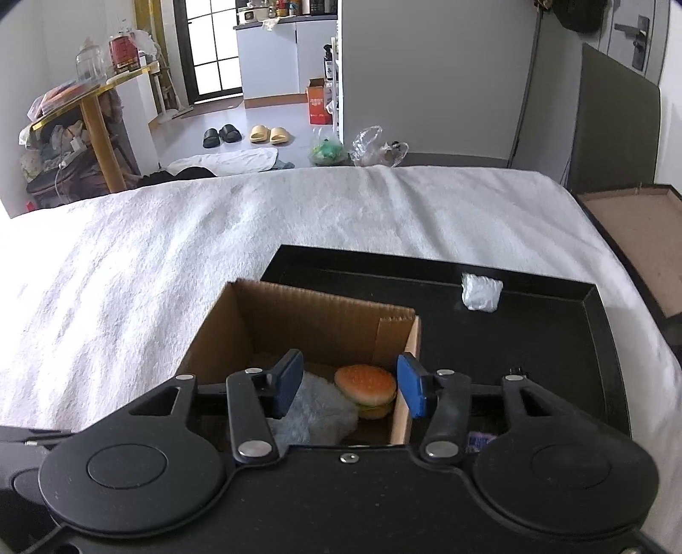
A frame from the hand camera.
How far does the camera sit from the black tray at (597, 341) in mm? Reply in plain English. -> The camera is 290 millimetres from the black tray at (597, 341).
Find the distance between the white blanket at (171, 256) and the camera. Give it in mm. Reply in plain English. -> I'd estimate 425 millimetres.
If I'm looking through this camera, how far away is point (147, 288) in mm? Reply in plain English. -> Close to 377 millimetres.
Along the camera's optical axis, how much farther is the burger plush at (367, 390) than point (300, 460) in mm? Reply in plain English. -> 178 millimetres more distance.
